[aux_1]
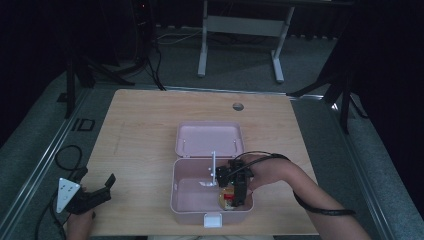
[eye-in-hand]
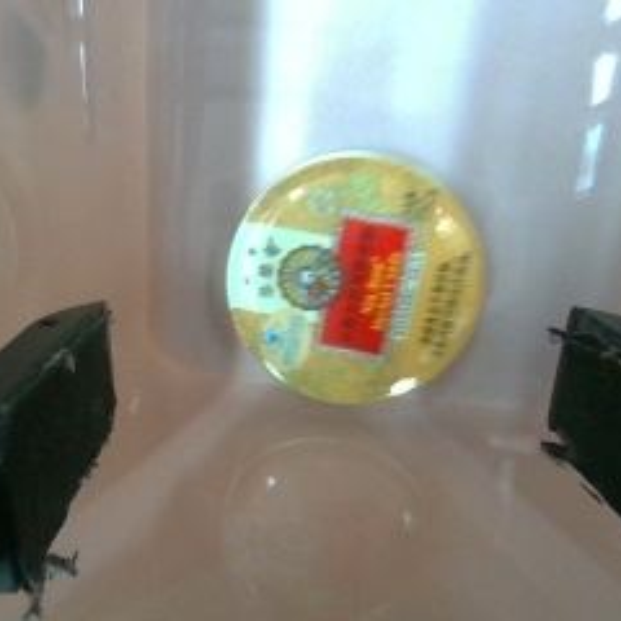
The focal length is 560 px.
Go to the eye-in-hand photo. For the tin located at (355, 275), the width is 3 in.
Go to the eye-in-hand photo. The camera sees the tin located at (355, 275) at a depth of 6 in.
